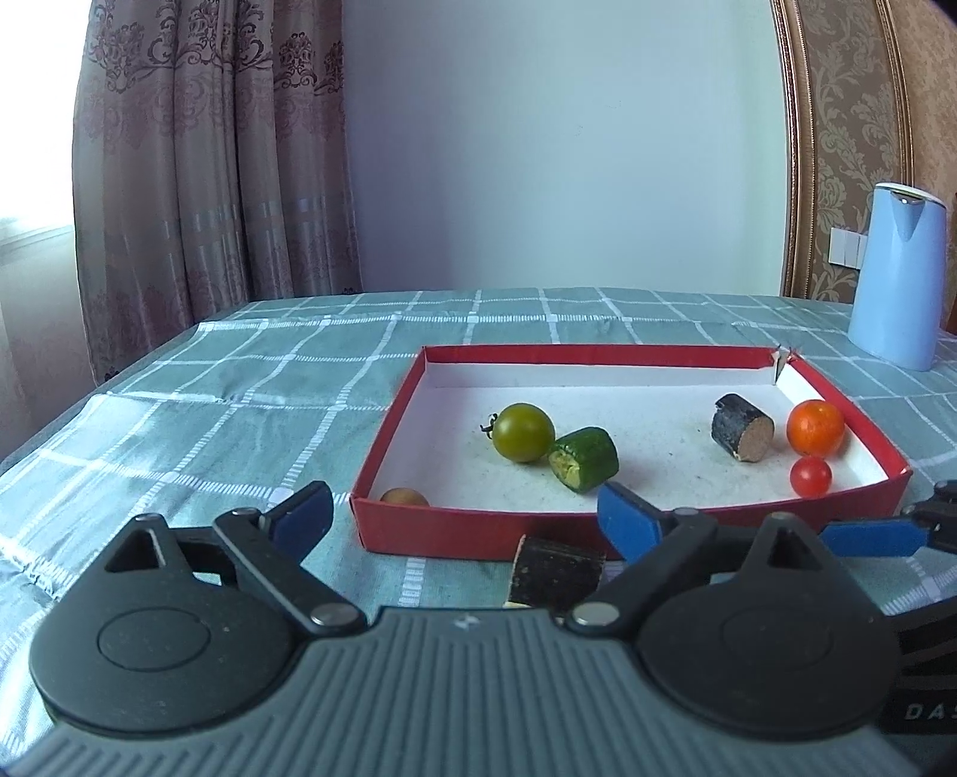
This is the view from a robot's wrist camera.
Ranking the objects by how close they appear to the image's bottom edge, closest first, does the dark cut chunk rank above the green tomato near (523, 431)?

Yes.

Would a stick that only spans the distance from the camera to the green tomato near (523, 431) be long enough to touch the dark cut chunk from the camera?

Yes.

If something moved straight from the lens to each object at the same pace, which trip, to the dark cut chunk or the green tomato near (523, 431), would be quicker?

The dark cut chunk.

